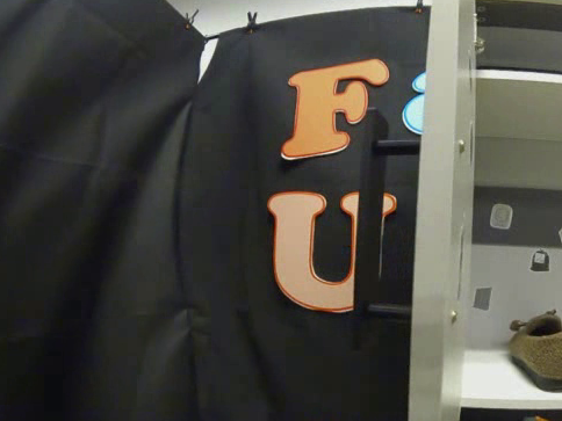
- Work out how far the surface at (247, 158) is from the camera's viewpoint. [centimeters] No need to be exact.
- It's 104 centimeters away.
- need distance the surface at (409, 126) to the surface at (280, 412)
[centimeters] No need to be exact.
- Looks like 95 centimeters.
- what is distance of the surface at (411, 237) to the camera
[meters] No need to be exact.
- The camera is 0.80 meters from the surface at (411, 237).
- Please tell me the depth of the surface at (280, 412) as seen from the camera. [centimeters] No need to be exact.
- Roughly 94 centimeters from the viewpoint.
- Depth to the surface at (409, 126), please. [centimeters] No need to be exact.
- About 85 centimeters from the camera.
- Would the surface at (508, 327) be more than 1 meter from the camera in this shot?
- no
